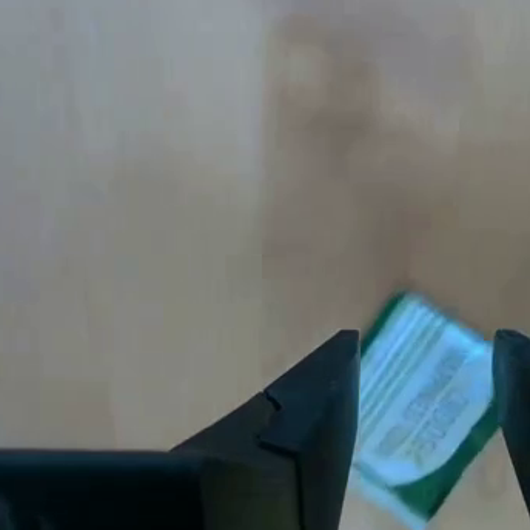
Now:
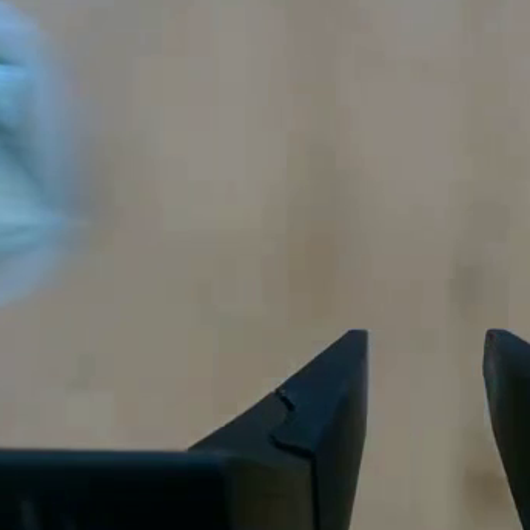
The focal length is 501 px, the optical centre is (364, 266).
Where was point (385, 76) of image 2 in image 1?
out of view
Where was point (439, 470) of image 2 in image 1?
[190, 93]
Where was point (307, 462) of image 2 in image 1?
on the gripper
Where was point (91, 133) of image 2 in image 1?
out of view
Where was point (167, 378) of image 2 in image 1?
out of view
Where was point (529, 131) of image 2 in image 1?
out of view
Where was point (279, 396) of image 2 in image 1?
on the gripper
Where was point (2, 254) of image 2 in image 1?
out of view
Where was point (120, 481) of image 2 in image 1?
on the gripper
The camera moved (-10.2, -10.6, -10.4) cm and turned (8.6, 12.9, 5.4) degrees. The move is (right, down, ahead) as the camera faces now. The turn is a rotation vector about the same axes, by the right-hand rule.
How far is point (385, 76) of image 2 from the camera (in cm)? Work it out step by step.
Same point in image 1: out of view, so can't triangulate
Depth by eye ≈ 19.6 cm
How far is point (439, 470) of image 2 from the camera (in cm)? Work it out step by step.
Same point in image 1: (190, 93)
Lens distortion: small
Without the rotation = (190, 93) rotated by (-8.6, -12.9, -5.4) degrees = (47, 183)
Disparity in x = 47 − 439 = -392 px
Pixels from centre = 47 − 364 = -317 px
Depth = (focal length × move right − pixels from centre × move ahead) ÷ disparity = (501 × (-10.2) − (-317) × (-10.4)) ÷ (-392) = (-5110.2 − 3296.8) ÷ (-392) = -8407 ÷ (-392) = 21.4 cm
